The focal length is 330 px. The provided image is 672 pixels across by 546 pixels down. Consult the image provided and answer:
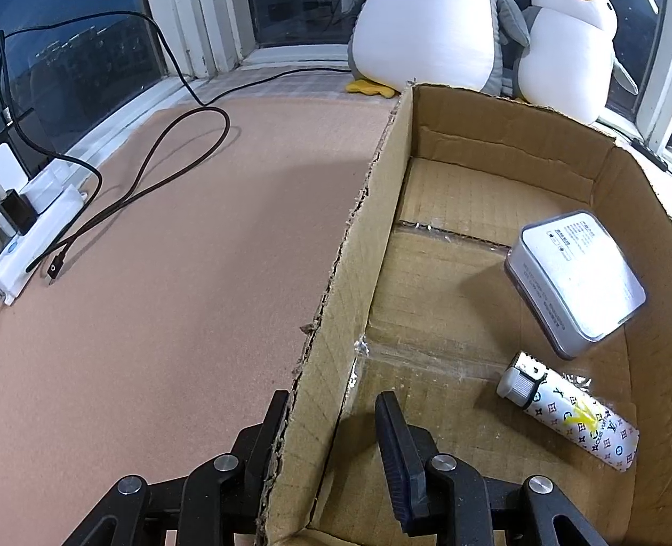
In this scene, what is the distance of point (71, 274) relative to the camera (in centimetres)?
19.3

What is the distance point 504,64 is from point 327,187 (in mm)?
303

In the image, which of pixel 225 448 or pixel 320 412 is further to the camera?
pixel 225 448

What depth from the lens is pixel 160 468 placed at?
0.373 ft

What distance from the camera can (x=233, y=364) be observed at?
146mm

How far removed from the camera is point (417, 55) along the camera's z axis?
0.278 m

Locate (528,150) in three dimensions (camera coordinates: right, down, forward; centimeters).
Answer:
(14.0, -9.5, 20.0)

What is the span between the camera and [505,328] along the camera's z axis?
144 mm

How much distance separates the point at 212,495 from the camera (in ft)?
0.190

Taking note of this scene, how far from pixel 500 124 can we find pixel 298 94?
24.7 cm

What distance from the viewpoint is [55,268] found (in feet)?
0.617

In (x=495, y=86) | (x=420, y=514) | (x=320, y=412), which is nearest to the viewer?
(x=420, y=514)

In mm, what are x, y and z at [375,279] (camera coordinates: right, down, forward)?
(19, 3, 160)

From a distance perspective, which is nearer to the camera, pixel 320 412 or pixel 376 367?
pixel 320 412

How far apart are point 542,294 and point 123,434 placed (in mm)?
217

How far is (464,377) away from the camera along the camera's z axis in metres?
0.130

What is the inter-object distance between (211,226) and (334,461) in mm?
163

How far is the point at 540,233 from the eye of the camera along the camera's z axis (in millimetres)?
146

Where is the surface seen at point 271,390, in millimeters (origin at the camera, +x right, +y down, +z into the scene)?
(-29, 52, 137)

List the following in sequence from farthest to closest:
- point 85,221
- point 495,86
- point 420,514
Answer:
point 495,86, point 85,221, point 420,514

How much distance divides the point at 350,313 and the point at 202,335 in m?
0.085

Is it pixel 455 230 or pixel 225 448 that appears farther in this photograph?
pixel 455 230

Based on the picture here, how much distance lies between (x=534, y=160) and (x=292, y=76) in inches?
13.57
